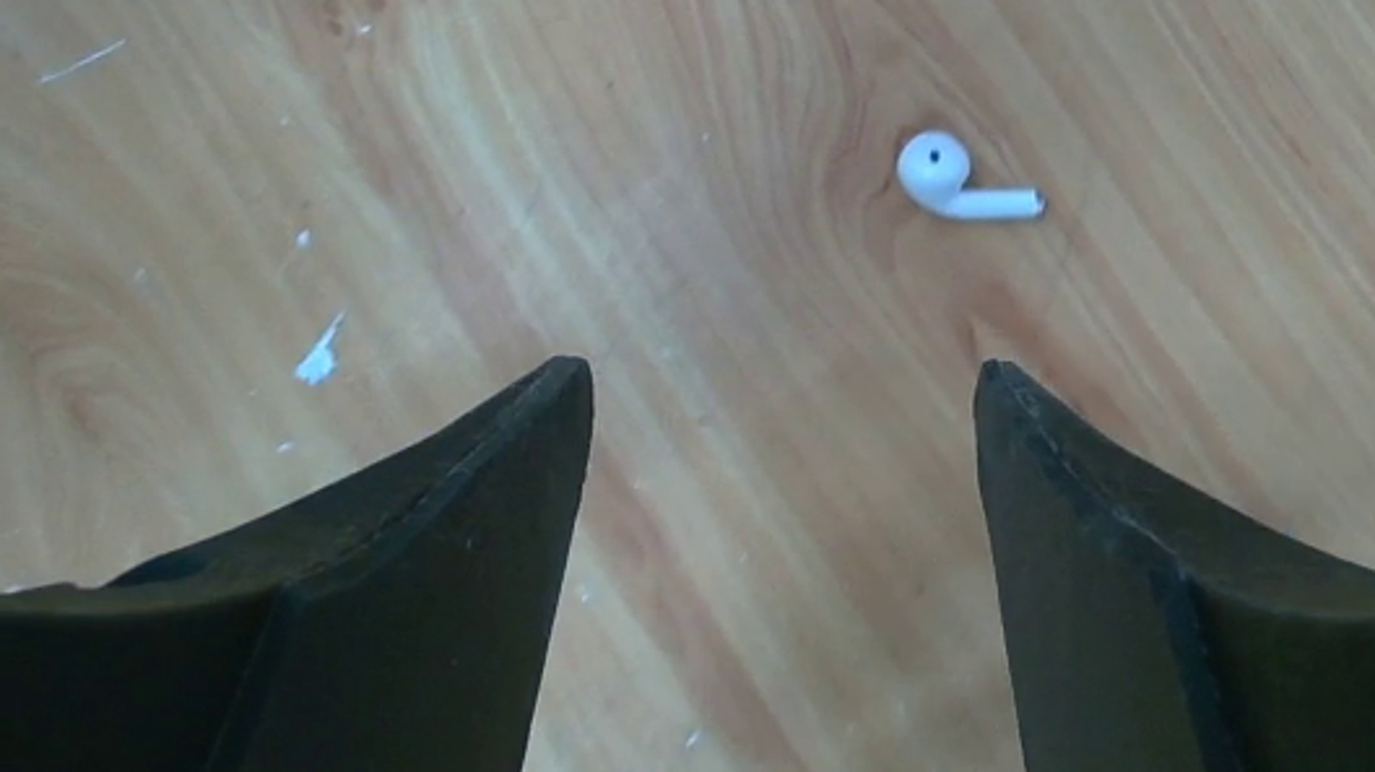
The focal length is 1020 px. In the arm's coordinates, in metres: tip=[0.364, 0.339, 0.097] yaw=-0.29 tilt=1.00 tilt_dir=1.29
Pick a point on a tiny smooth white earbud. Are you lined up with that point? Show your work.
Tiny smooth white earbud: pixel (931, 167)
Spot straight below the gripper: (802, 385)
Error right in the picture: about 0.029 m
Error up in the picture: about 0.047 m
Picture right, in the arm's axes = (cos(yaw), sin(yaw)) = (cos(-0.29), sin(-0.29)) = (0.958, -0.286)
Picture up, in the arm's axes = (-sin(yaw), cos(yaw)) = (0.286, 0.958)
Move = error right * picture right + error up * picture up = 0.029 * (0.958, -0.286) + 0.047 * (0.286, 0.958) = (0.041, 0.037) m
Target = tip + move = (0.364, 0.339) + (0.041, 0.037) = (0.405, 0.376) m
Distance to move = sqrt(0.041^2 + 0.037^2) = 0.055 m
Lined up (within 0.02 m)? 0.055 >= 0.02, so no
